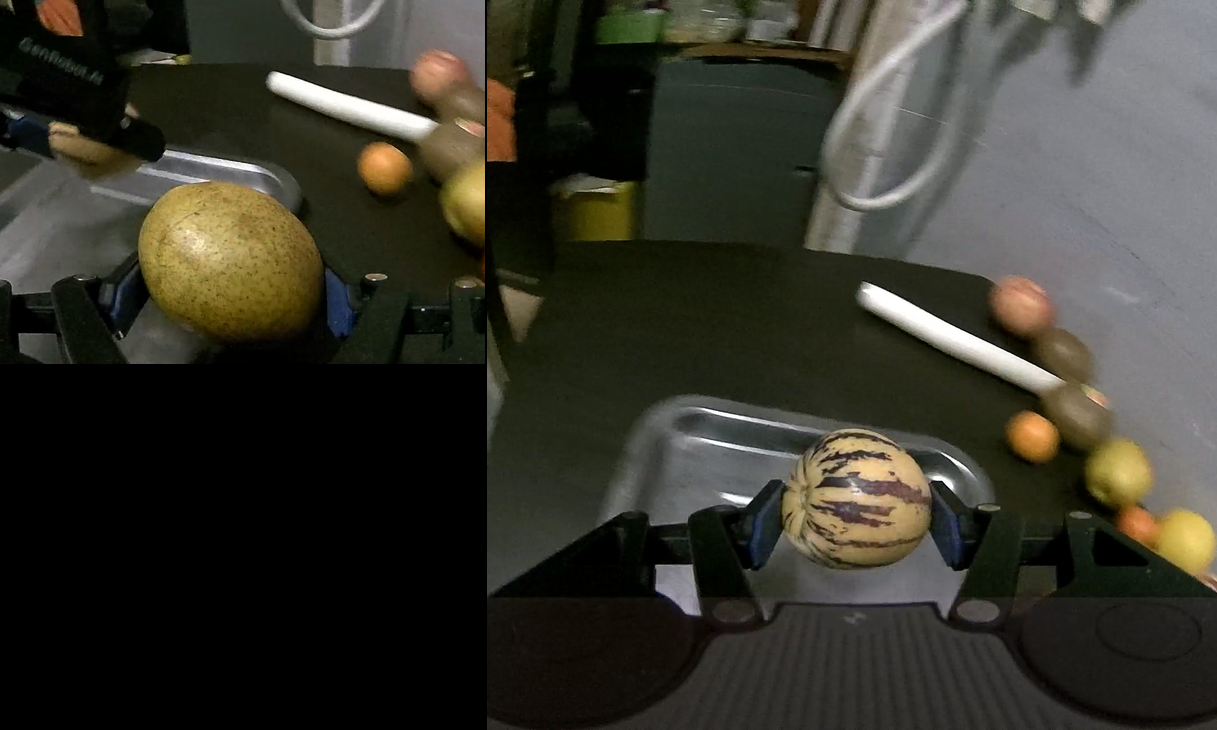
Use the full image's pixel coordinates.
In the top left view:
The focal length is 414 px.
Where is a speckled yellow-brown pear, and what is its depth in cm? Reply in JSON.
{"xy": [230, 258], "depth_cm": 10.7}
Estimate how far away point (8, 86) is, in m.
0.12
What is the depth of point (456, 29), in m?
0.39
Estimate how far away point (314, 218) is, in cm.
25.9
